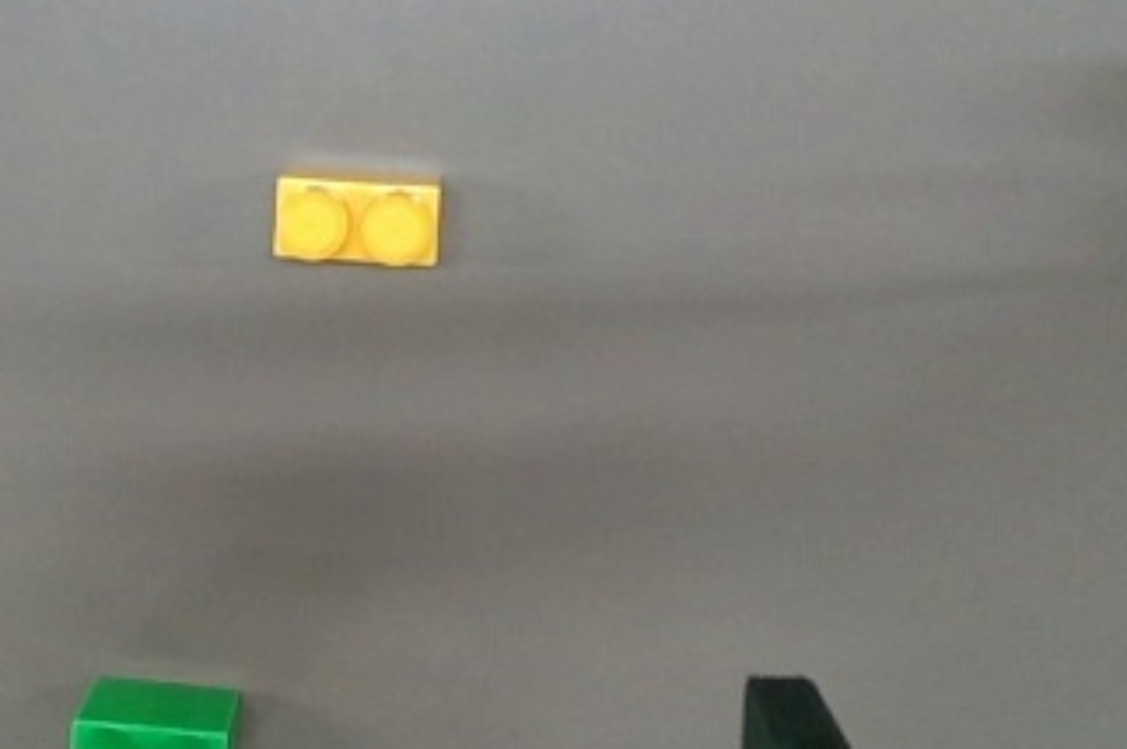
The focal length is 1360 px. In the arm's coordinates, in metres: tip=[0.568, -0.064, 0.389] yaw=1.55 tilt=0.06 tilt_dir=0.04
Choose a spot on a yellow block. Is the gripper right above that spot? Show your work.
Yellow block: at (379, 225)
Where the gripper would land: (404, 213)
Gap right in the image ≈ -0.009 m
Gap up in the image ≈ -0.004 m
Image right, in the arm's axes = (cos(yaw), sin(yaw)) = (cos(1.55), sin(1.55)) = (0.021, 1.000)
Image up, in the arm's axes = (-sin(yaw), cos(yaw)) = (-1.000, 0.021)
Move = gap right * image right + gap up * image up = -0.009 * (0.021, 1.000) + (-0.004) * (-1.000, 0.021) = (0.004, -0.009) m
Goal = tip + move = (0.568, -0.064) + (0.004, -0.009) = (0.572, -0.073) m
Distance to move = sqrt(0.004^2 + (-0.009)^2) = 0.010 m
Lined up (within 0.02 m)? 0.010 < 0.02, so yes
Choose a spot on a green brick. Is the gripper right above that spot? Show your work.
Green brick: at (148, 736)
Where the gripper would land: (404, 213)
Gap right in the image ≈ -0.109 m
Gap up in the image ≈ -0.213 m
Image right, in the arm's axes = (cos(yaw), sin(yaw)) = (cos(1.55), sin(1.55)) = (0.021, 1.000)
Image up, in the arm's axes = (-sin(yaw), cos(yaw)) = (-1.000, 0.021)
Move = gap right * image right + gap up * image up = -0.109 * (0.021, 1.000) + (-0.213) * (-1.000, 0.021) = (0.211, -0.113) m
Goal = tip + move = (0.568, -0.064) + (0.211, -0.113) = (0.779, -0.177) m
Distance to move = sqrt(0.211^2 + (-0.113)^2) = 0.239 m
Lined up (within 0.02 m)? 0.239 >= 0.02, so no
